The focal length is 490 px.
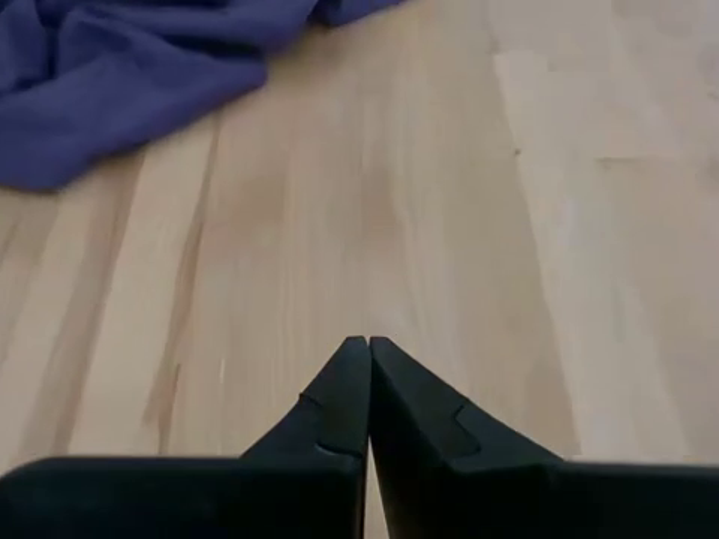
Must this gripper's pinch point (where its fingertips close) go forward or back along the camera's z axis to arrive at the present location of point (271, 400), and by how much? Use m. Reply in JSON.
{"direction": "forward", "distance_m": 0.117}

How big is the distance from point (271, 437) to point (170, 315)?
0.205 metres

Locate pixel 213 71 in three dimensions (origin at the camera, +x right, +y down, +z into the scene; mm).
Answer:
(-98, -132, 318)

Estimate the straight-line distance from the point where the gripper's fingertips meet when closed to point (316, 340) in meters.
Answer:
0.135

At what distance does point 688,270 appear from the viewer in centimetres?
26.1

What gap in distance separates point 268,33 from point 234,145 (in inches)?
3.38

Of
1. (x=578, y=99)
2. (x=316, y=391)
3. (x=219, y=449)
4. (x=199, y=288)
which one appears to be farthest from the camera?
(x=578, y=99)

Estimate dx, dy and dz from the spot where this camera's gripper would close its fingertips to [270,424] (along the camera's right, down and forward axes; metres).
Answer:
(-0.044, 0.052, 0.111)

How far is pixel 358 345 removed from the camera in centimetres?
10.0

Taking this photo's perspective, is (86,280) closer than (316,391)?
No

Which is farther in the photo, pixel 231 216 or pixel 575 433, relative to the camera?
pixel 231 216

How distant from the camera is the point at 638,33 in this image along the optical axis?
0.351m

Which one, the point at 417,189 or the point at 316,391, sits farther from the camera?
the point at 417,189

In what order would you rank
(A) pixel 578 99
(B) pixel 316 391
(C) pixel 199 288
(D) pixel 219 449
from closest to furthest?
(B) pixel 316 391
(D) pixel 219 449
(C) pixel 199 288
(A) pixel 578 99

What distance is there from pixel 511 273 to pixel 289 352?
12.2cm

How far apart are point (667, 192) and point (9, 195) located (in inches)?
15.44

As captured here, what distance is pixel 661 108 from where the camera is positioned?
1.038 ft

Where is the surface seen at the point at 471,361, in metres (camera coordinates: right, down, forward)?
(0.053, 0.044, 0.236)

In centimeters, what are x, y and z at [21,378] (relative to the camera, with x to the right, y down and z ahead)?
(-16.9, 5.4, 23.0)

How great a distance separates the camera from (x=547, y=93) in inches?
12.77

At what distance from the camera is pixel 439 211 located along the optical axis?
27.9 centimetres

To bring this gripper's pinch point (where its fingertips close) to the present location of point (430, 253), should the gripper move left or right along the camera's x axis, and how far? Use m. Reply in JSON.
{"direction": "right", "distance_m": 0.035}

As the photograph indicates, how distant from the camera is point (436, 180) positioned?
29.0cm

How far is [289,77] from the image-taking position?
13.26 inches

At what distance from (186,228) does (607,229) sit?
234mm

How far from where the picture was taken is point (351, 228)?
0.898ft
